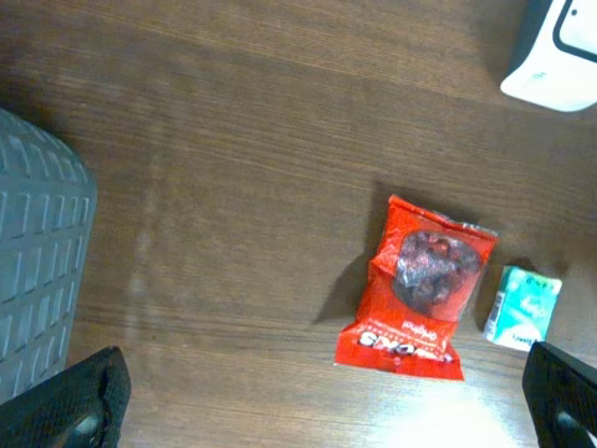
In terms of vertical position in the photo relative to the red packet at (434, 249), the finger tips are further down.
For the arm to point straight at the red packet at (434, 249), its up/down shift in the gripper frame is 0.110 m down.
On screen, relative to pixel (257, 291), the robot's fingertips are lower.
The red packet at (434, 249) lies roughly 0.291 m from the fingertips.
